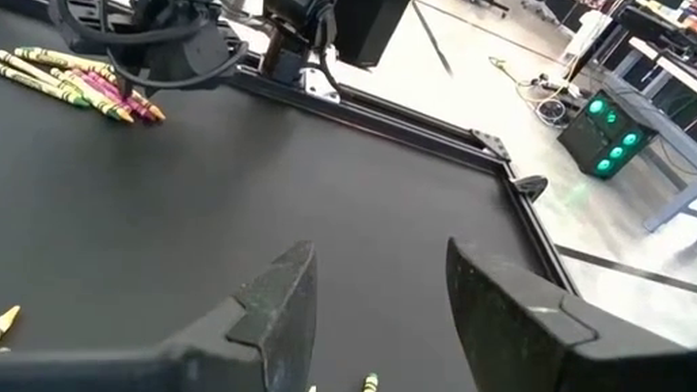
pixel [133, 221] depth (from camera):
36 cm.
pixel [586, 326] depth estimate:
7 cm.
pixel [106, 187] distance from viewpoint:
37 cm.
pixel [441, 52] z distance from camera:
385 cm.
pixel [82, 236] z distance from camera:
33 cm.
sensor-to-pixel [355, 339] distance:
37 cm.
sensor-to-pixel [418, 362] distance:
38 cm.
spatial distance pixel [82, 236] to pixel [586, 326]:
36 cm.
